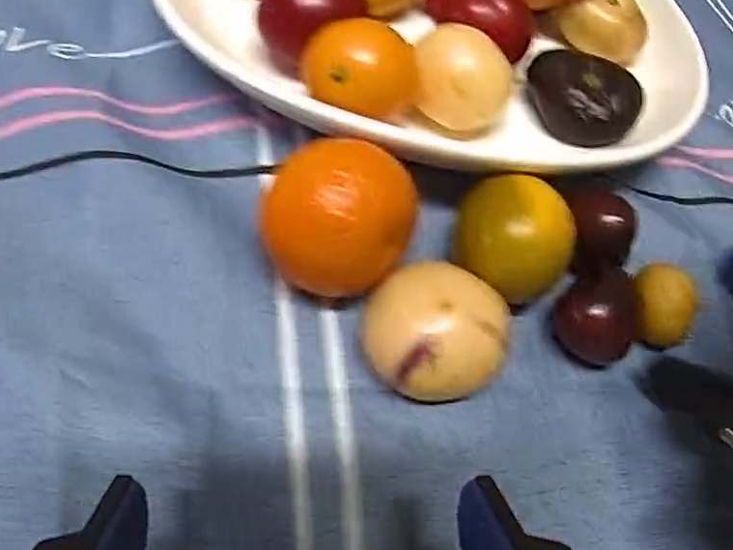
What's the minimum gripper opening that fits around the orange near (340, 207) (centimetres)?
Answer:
4.2 cm.
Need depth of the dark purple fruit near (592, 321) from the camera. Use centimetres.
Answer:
16.1 cm.
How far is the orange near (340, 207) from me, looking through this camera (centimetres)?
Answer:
15.1 cm.
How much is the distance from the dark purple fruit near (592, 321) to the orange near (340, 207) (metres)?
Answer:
0.082 m.
